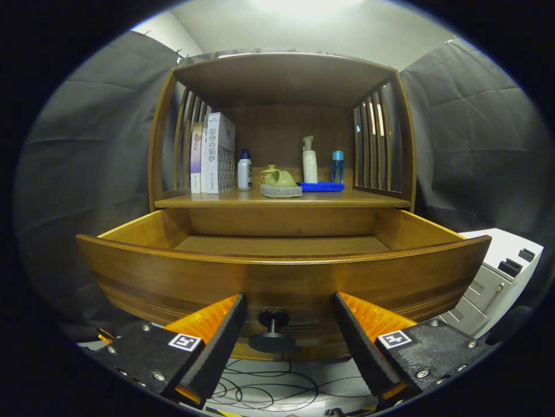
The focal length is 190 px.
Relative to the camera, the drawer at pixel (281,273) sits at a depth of 13.8cm.
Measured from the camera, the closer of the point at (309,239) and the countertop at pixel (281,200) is the countertop at pixel (281,200).
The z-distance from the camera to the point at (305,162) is 57.8cm.
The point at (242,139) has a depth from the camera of 64.3cm.
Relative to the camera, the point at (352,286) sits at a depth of 13.8cm.
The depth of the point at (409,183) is 32.4cm.
